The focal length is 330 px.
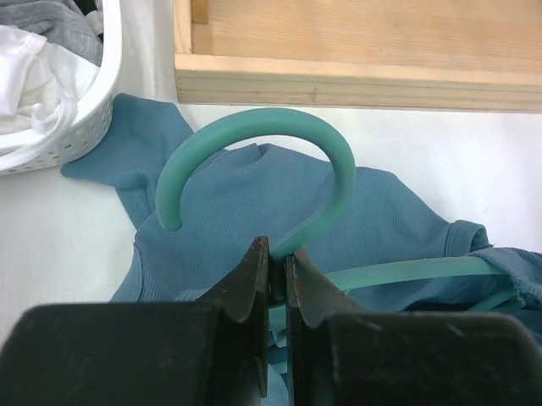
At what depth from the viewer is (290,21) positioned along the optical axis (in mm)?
368

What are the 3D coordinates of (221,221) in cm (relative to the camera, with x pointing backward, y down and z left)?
(-24.7, 1.3, 4.0)

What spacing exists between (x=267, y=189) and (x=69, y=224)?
0.162 m

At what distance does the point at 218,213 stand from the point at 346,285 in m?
0.133

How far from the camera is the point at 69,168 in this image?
0.269m

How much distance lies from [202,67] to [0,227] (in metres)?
0.204

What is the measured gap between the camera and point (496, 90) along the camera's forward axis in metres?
0.350

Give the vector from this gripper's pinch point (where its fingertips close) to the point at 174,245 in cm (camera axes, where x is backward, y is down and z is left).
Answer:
(-8.4, 1.1, 7.2)

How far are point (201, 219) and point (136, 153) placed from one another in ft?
0.284

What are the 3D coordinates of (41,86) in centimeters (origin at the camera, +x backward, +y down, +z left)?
(-22.1, -7.9, 15.8)

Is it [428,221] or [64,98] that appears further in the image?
[428,221]

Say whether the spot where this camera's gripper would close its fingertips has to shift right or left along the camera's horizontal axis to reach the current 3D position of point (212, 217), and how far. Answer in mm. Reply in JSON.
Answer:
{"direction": "left", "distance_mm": 47}

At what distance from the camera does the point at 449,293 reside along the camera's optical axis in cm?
24.4

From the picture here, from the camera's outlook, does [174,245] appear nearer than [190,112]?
Yes

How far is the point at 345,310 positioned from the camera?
72mm

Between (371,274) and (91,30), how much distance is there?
0.269m

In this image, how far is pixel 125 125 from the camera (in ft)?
0.941

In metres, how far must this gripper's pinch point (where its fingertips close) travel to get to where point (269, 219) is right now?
0.113

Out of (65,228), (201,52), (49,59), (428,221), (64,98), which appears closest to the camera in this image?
(64,98)

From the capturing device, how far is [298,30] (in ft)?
1.205

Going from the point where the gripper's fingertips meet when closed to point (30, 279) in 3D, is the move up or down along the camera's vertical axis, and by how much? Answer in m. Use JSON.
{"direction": "down", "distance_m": 0.039}

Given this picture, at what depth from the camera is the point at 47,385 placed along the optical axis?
30mm

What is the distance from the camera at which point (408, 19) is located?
1.335ft

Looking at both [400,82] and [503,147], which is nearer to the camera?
[400,82]

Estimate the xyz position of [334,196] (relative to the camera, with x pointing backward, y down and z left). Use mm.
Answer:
(-105, -2, -19)

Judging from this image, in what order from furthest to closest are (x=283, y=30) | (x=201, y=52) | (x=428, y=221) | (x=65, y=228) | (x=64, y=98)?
(x=283, y=30) → (x=201, y=52) → (x=428, y=221) → (x=65, y=228) → (x=64, y=98)

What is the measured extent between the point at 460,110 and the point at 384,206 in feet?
0.598
